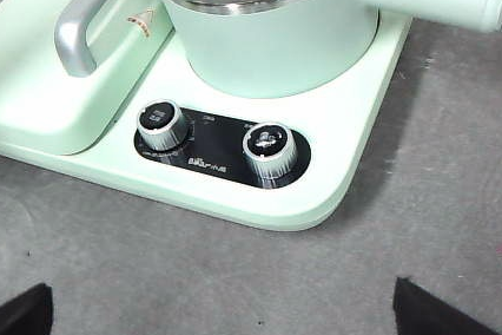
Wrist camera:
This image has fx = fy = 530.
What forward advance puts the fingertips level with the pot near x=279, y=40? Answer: ~0.248 m.
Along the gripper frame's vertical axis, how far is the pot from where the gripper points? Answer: Up by 0.027 m.
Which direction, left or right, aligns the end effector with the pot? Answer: Right.
